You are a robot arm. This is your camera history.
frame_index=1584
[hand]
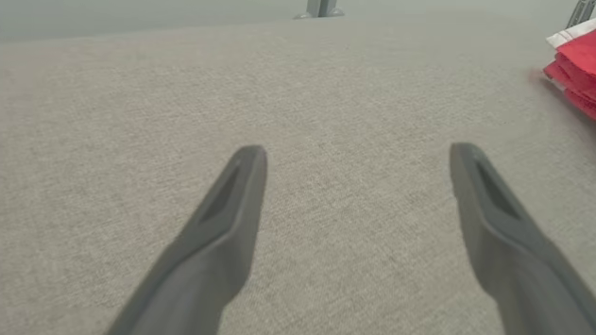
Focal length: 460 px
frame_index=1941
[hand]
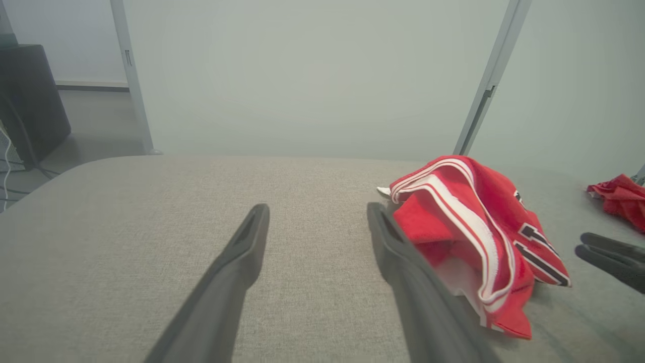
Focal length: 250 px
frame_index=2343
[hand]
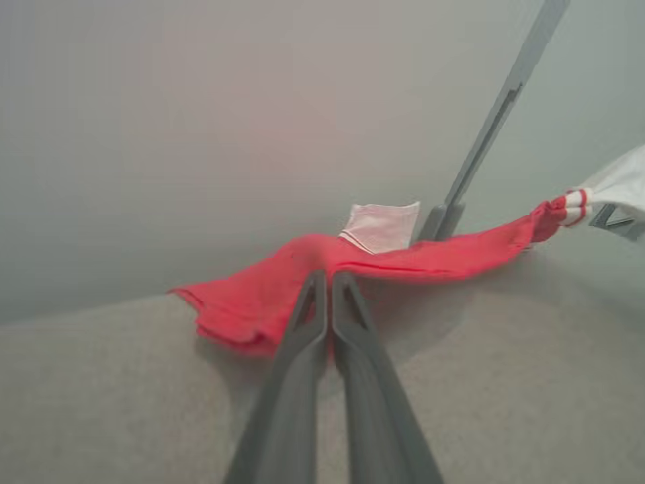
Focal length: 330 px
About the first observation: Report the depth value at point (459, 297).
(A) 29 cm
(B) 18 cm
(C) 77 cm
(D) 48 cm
B
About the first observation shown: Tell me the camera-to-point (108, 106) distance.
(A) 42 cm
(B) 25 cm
B
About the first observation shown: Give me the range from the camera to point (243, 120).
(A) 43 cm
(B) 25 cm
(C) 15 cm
B
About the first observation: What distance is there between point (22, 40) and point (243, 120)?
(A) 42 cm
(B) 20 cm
A
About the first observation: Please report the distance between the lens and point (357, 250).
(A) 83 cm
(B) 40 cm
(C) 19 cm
C
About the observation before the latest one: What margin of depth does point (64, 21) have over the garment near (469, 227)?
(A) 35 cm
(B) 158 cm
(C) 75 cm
B
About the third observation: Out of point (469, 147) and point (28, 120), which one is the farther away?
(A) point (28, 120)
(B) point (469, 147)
B
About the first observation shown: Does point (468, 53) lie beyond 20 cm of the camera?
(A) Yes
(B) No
A
